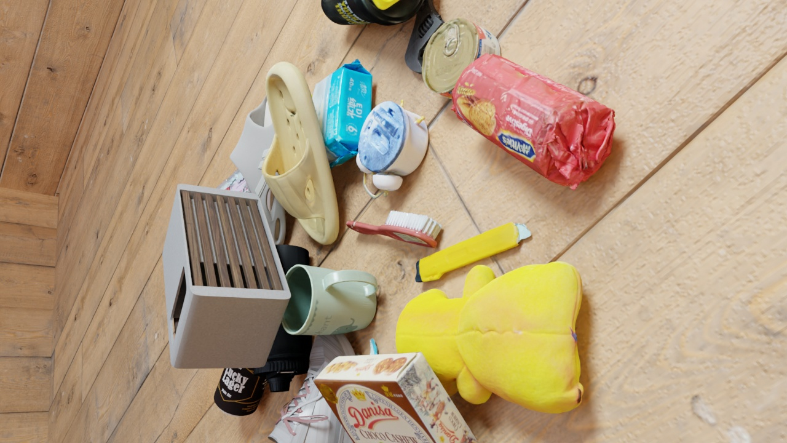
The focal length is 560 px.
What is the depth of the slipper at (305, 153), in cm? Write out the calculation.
Opposite edges: (278, 62), (322, 245)
Real span across the view ≈ 26.0 cm
Span in the image = √((322 − 278)² + (245 − 62)²) = 188 px
Depth = focal length × real span / span in the image = 560 × 26.0 / 188 = 77.4 cm
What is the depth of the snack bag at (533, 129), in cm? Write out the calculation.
Opposite edges: (456, 81), (608, 156)
Real span across the view ≈ 15.8 cm
Span in the image = √((608 − 456)² + (156 − 81)²) = 169 px
Depth = focal length × real span / span in the image = 560 × 15.8 / 169 = 52.4 cm
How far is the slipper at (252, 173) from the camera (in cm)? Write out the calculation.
Opposite edges: (257, 106), (278, 245)
Real span across the view ≈ 22.1 cm
Span in the image = √((278 − 257)² + (245 − 106)²) = 141 px
Depth = focal length × real span / span in the image = 560 × 22.1 / 141 = 87.8 cm
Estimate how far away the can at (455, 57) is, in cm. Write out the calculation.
Opposite edges: (425, 83), (487, 30)
Real span across the view ≈ 9.2 cm
Span in the image = √((487 − 425)² + (83 − 30)²) = 82 px
Depth = focal length × real span / span in the image = 560 × 9.2 / 82 = 62.8 cm
